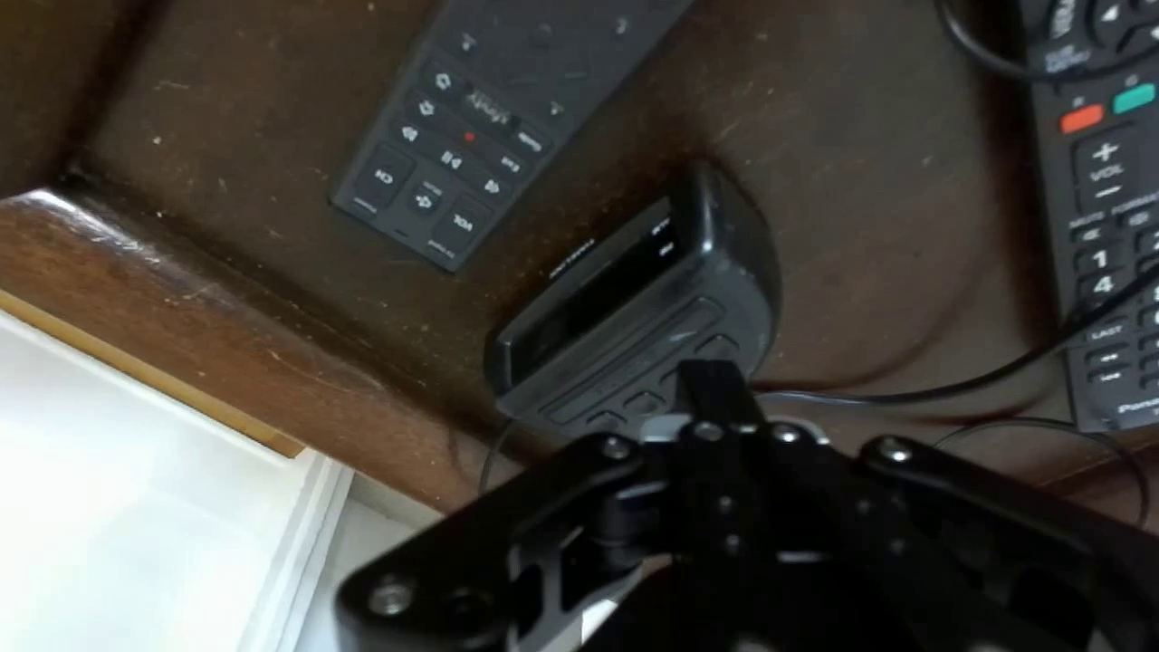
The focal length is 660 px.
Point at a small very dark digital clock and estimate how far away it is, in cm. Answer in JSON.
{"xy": [662, 297], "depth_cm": 17.9}
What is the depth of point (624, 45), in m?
0.155
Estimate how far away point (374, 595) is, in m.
0.084
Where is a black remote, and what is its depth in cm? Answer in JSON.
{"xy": [521, 62], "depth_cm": 15.8}
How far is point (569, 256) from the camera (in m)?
0.218
